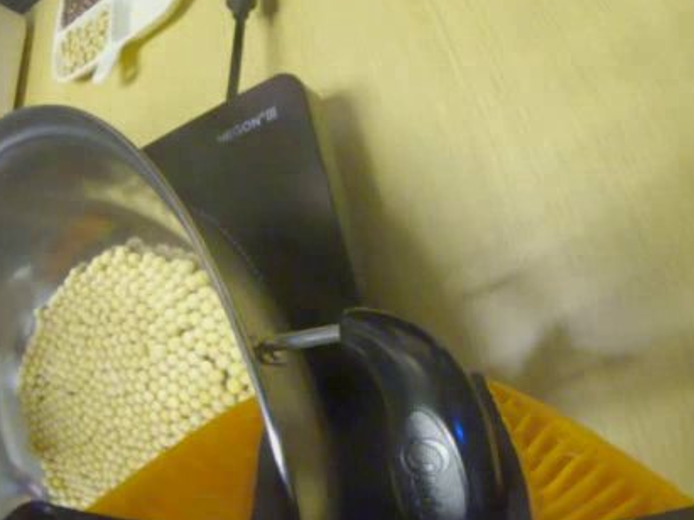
1. Compute the depth of point 292,139 in camera coordinates. Use m. Return JSON.
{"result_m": 0.230}
2. Compute the depth of point 608,482 in camera coordinates. Use m. Return JSON.
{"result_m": 0.092}
3. Compute the depth of point 640,392 in camera coordinates. Use m. Return JSON.
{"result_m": 0.195}
4. Compute the depth of point 271,441 in camera coordinates. Use m. Return JSON.
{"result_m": 0.112}
